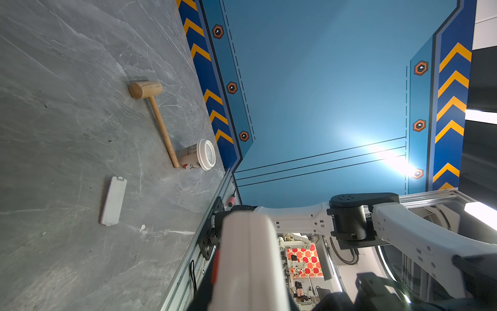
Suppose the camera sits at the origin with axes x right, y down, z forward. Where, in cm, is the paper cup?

(-10.3, 0.8, 40.0)

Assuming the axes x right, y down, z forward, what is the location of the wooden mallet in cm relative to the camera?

(-17.9, -10.5, 31.4)

